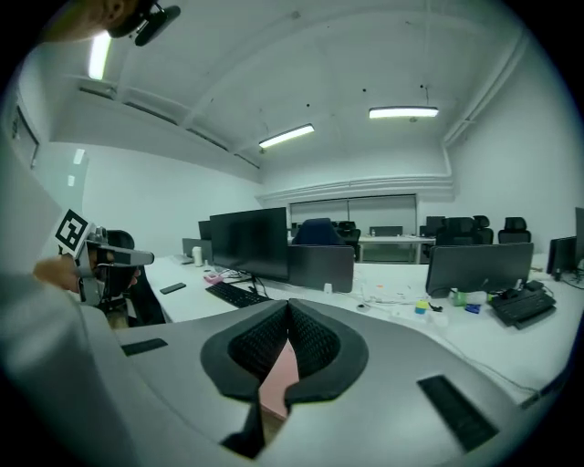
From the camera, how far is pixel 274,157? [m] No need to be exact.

Its depth is about 4.1 metres.

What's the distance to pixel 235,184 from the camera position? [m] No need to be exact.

It's 3.5 metres away.

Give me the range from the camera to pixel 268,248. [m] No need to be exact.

Around 0.7 metres.

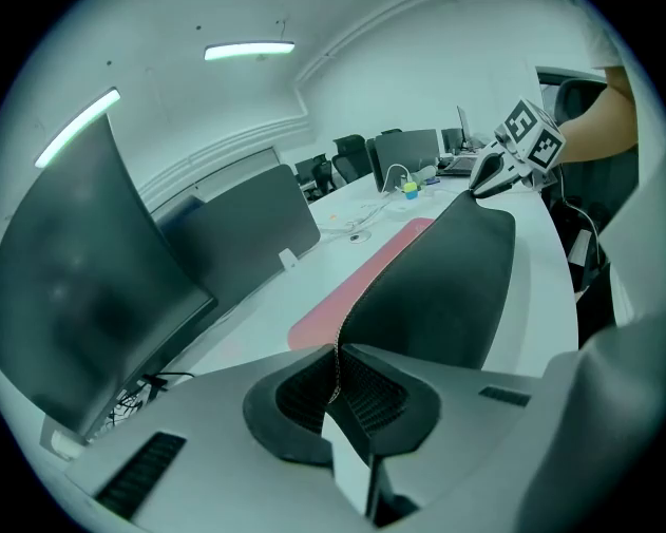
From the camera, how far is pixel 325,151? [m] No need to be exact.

Its depth is about 3.2 metres.

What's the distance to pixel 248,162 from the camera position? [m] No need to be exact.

It's 2.8 metres away.

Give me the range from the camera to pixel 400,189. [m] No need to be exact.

Around 0.7 metres.

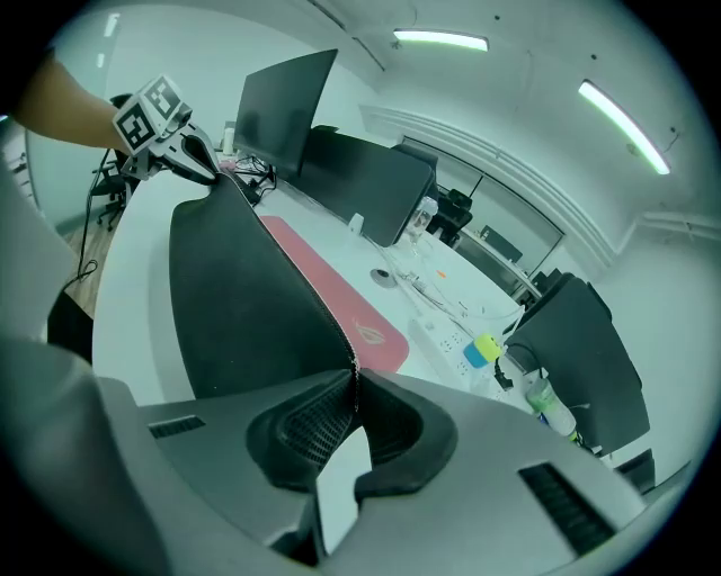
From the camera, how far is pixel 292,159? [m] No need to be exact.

Its depth is about 0.4 metres.

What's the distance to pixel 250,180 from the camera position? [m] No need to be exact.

It's 0.5 metres away.

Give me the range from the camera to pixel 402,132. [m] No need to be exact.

Around 2.8 metres.

